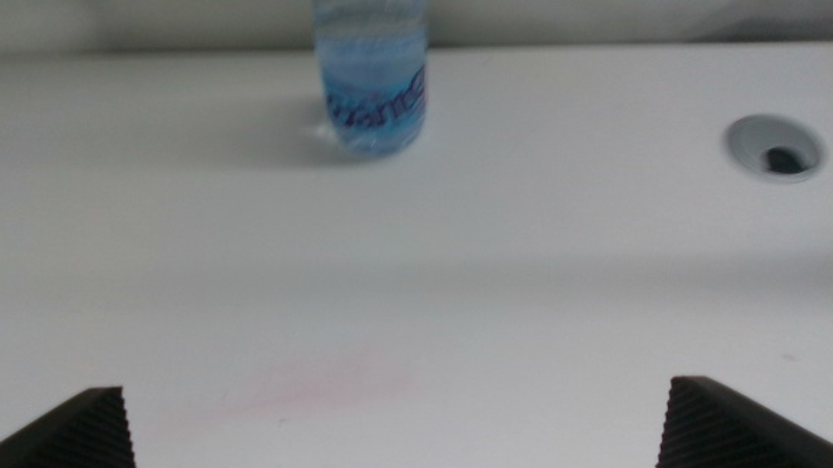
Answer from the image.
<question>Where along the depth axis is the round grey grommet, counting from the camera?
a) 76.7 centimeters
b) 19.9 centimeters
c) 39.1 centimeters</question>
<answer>c</answer>
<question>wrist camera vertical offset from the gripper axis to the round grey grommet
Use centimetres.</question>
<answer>up: 0.1 centimeters</answer>
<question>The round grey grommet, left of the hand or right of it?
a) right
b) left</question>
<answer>a</answer>
